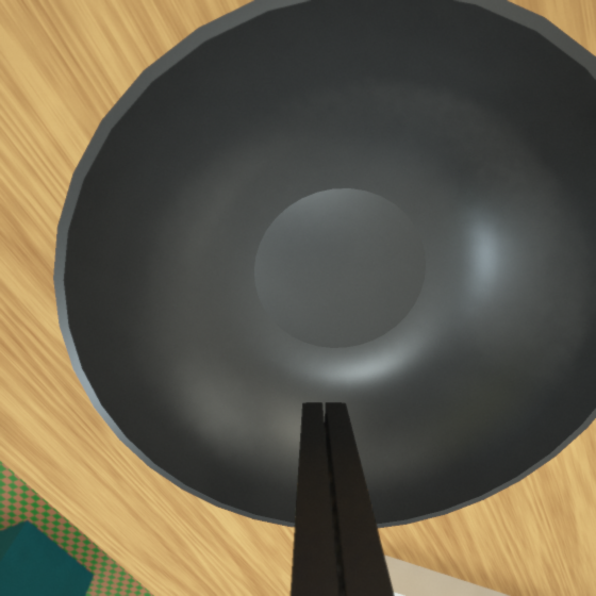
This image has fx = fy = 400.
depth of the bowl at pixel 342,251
About 17.7 cm

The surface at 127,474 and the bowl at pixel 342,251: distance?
About 18.7 cm

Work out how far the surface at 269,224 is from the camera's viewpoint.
About 17.1 cm

